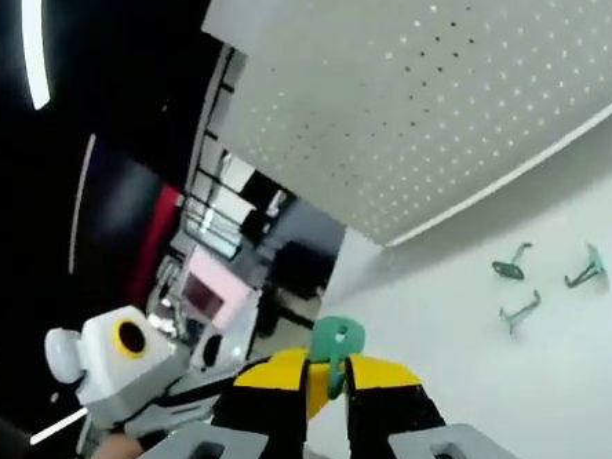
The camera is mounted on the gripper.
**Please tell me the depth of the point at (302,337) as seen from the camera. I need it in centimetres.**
About 274.7 cm.

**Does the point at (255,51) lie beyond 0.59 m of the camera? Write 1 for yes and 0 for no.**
0

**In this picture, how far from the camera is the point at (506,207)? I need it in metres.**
About 0.309 m.

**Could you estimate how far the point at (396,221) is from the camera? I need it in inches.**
About 18.8 in.

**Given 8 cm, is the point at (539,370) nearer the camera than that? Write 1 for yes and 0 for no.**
0

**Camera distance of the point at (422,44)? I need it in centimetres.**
About 24.2 cm.

